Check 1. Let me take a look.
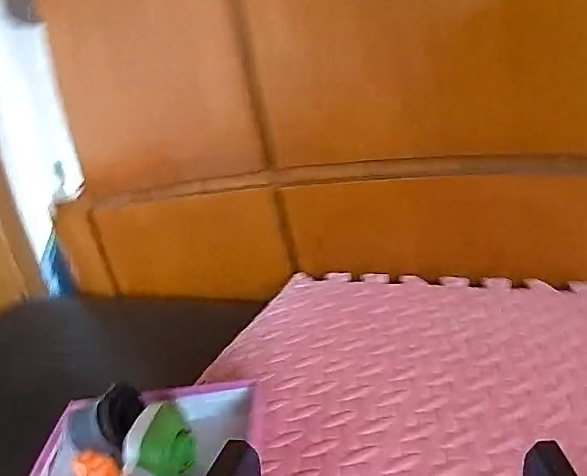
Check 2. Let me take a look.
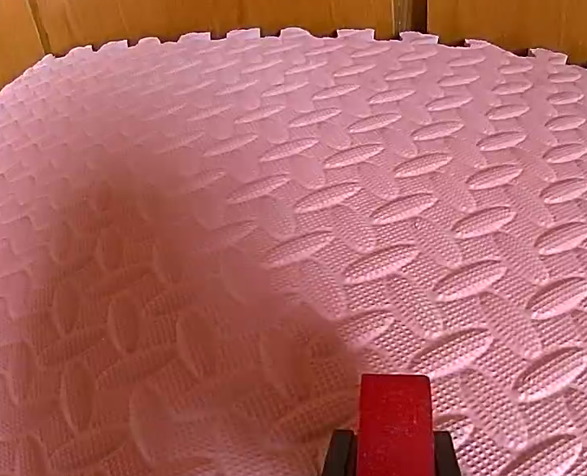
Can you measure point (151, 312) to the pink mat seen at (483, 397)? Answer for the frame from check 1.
52.1 centimetres

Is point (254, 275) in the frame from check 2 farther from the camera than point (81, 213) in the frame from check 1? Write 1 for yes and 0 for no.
0

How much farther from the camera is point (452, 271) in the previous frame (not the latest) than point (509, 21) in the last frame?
22.1 centimetres

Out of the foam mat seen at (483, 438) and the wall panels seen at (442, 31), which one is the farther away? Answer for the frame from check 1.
The wall panels

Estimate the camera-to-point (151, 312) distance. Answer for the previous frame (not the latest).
72.3 centimetres

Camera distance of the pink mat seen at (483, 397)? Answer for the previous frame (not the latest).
34.1 centimetres

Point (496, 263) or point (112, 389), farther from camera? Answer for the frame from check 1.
Point (496, 263)

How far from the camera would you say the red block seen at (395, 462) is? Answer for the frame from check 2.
9.0 centimetres

